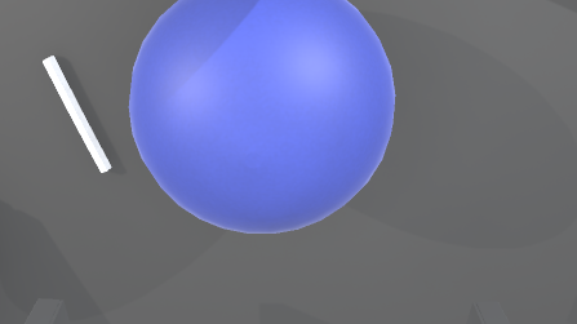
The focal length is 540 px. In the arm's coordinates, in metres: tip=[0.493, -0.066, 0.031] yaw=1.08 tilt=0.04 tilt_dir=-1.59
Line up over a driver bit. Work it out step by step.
Driver bit: at (76, 112)
Spot straight below the gripper: (272, 241)
Error right in the image ≈ -0.055 m
Error up in the image ≈ 0.044 m
Image right, in the arm's axes = (cos(yaw), sin(yaw)) = (cos(1.08), sin(1.08)) = (0.471, 0.882)
Image up, in the arm's axes = (-sin(yaw), cos(yaw)) = (-0.882, 0.471)
Move = error right · image right + error up · image up = -0.055 · (0.471, 0.882) + 0.044 · (-0.882, 0.471) = (-0.065, -0.028) m
New position = tip + move = (0.493, -0.066) + (-0.065, -0.028) = (0.428, -0.094) m
Length of the move = √((-0.065)² + (-0.028)²) = 0.071 m
Lined up to begin with (within 0.02 m)? 0.071 ≥ 0.02, so no
